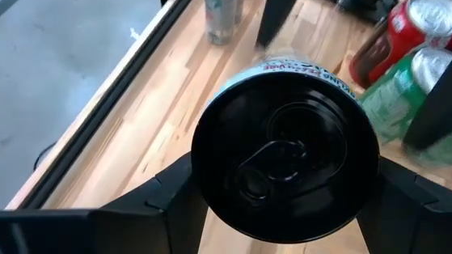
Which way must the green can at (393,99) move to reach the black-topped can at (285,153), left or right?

Left.

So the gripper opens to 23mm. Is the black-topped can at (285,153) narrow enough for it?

No.

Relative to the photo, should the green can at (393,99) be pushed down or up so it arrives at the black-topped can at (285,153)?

Down.

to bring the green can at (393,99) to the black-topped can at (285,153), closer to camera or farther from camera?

Closer.

